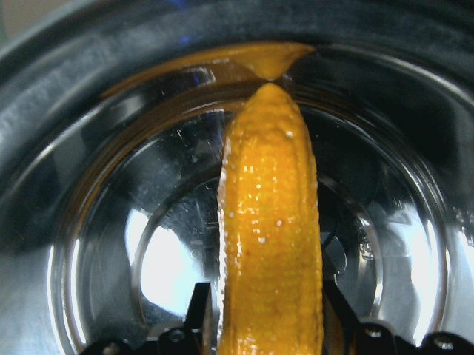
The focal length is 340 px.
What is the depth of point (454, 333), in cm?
10.5
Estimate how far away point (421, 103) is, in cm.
13.3
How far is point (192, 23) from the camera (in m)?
0.112
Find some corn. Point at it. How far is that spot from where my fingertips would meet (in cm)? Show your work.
Where the fingertips would meet: pixel (264, 303), depth ≈ 16.0 cm
Corn: pixel (270, 247), depth ≈ 13.5 cm
Ahead = object depth − fingertip depth = 13.5 − 16.0 = -2.5 cm
Right of the fingertips ≈ 0.1 cm
Down from the fingertips ≈ -3.2 cm
Distance = √(ahead² + right² + down²) = √((-2.5)² + 0.1² + (-3.2)²) = 4.1 cm
